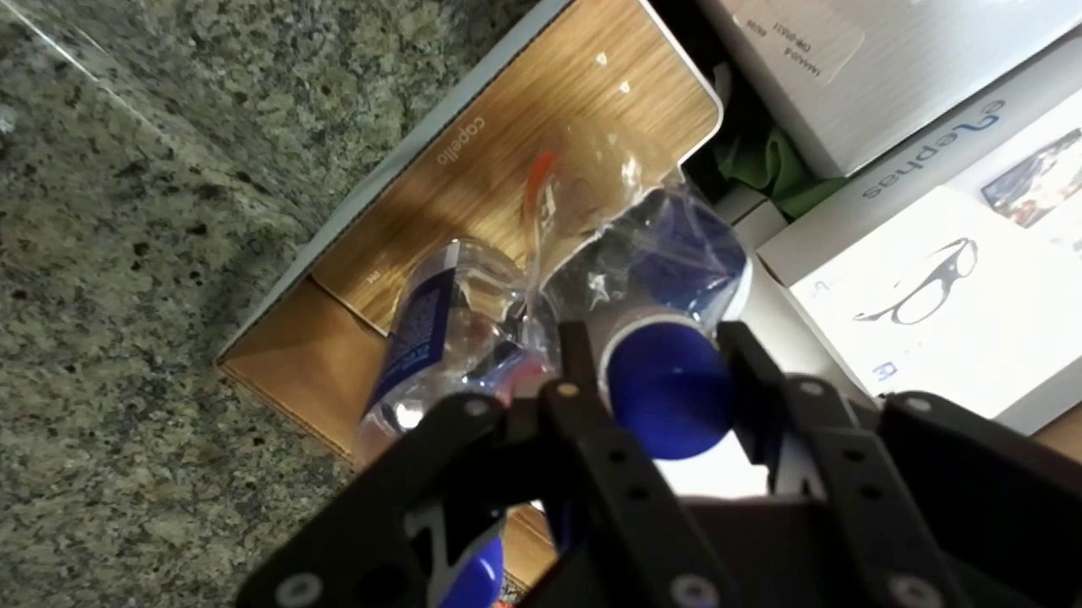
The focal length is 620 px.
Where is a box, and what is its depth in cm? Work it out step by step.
Position in the image: (587, 60)
Opposite edges: (257, 392), (668, 31)
Apparent size = sqrt((668 - 257)^2 + (392 - 31)^2) = 547 px
Real size ≈ 23.0 cm
Distance from the camera = focal length * real size / apparent size = 620 * 23.0 / 547 = 26.1 cm
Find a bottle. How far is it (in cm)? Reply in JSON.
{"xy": [640, 264], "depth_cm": 18.2}
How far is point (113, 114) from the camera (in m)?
0.32
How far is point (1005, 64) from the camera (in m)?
0.25
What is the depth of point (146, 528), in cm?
43.0
